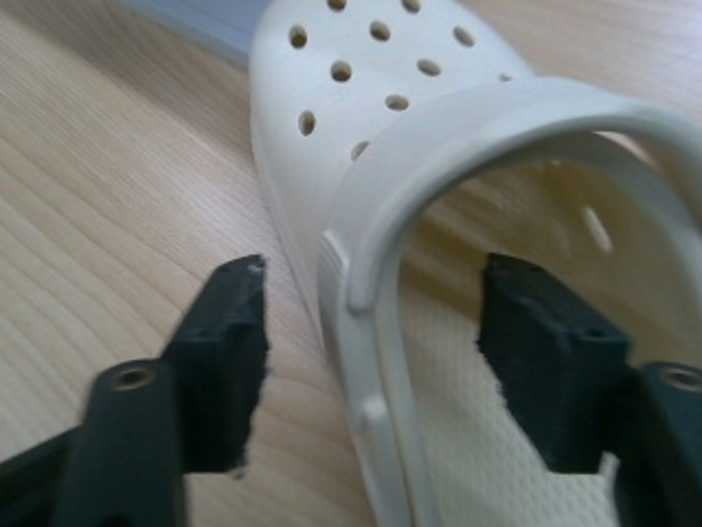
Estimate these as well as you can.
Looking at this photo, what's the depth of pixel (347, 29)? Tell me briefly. Around 160 millimetres.
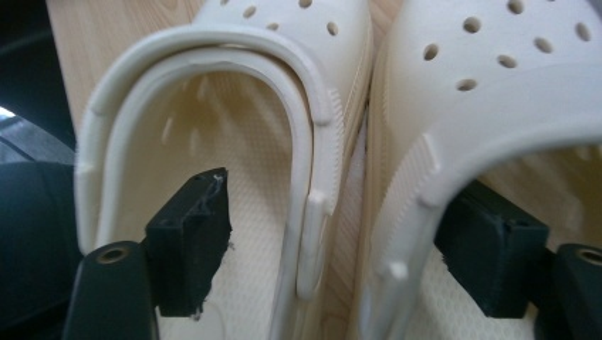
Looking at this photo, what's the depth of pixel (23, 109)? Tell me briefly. Around 356 millimetres.
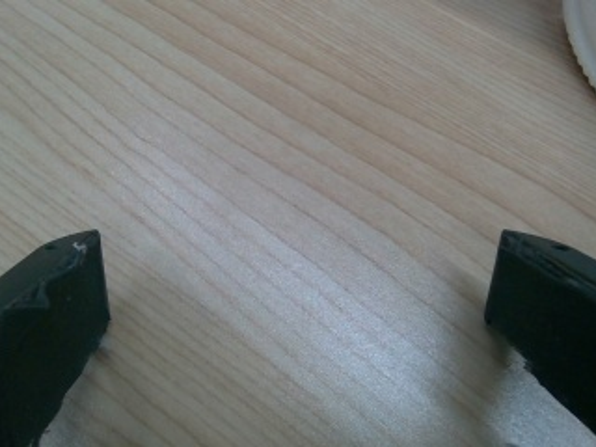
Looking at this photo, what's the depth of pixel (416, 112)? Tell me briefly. Around 132 millimetres.
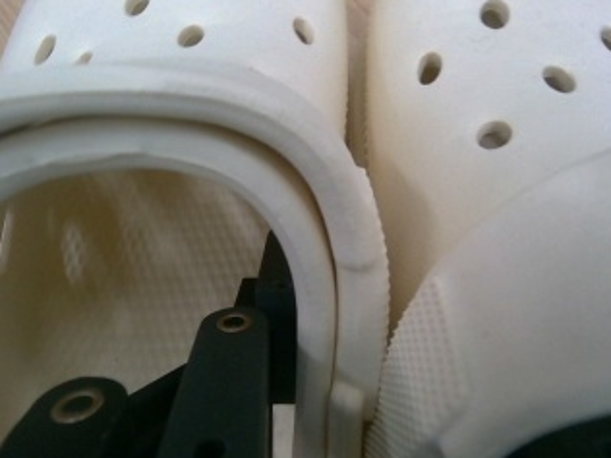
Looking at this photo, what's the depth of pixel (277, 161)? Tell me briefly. Around 73 millimetres.
